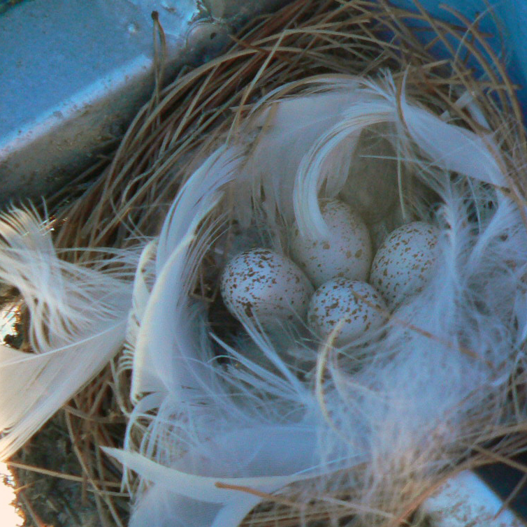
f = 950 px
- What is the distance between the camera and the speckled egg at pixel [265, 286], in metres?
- 0.187 m.
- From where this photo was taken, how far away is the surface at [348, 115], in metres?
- 0.188 m.
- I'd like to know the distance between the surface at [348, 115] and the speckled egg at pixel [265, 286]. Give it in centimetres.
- 3.8 cm.
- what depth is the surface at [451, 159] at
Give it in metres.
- 0.188 m.
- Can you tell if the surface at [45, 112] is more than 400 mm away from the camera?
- No.
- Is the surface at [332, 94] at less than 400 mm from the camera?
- Yes.
